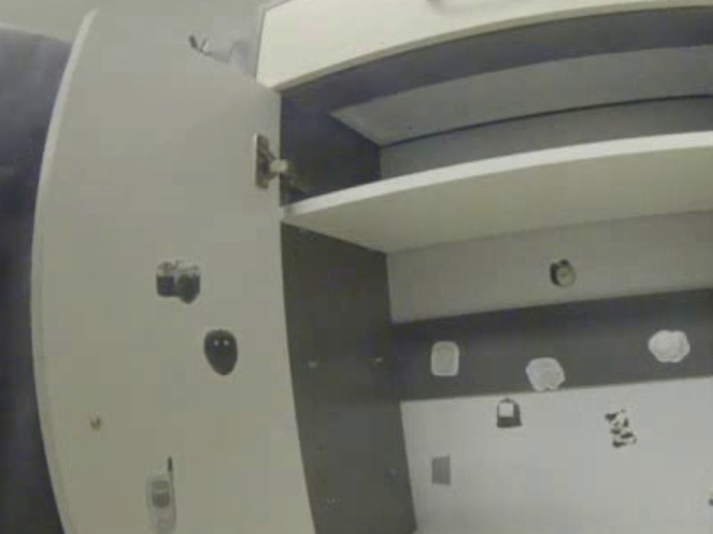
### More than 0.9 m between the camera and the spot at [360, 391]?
Nope

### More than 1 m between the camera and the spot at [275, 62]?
Nope

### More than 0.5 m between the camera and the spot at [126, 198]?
Nope

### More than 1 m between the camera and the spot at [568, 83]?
Nope

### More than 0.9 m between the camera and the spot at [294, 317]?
Nope

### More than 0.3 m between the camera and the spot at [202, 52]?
Yep

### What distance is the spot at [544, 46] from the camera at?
Approx. 0.513 m

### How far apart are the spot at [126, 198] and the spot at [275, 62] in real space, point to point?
Approx. 0.299 m

